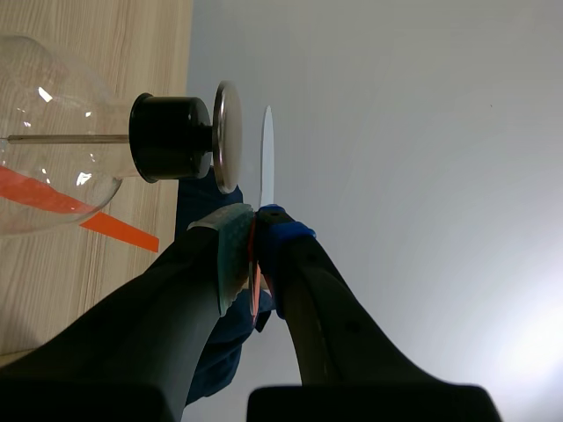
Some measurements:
Give me the range from the camera to point (x=340, y=157).
A) 90.3 cm
B) 43.4 cm
A
If you measured from the camera, would point (x=328, y=78) or point (x=397, y=323) be closer?
A) point (x=328, y=78)
B) point (x=397, y=323)
A
What is the depth value of point (x=441, y=301)?
A) 116.6 cm
B) 60.5 cm
C) 224.9 cm
D) 31.4 cm
A
need distance point (x=310, y=155) to point (x=340, y=157)
A) 3.8 cm
B) 7.9 cm
B
Give the 3D distance separating point (x=523, y=408) and point (x=529, y=365).
A) 31.8 cm
B) 50.6 cm
C) 19.9 cm
A
Find the distance between point (x=328, y=78) and point (x=397, y=323).
A) 164.8 cm
B) 88.3 cm
C) 47.3 cm
B
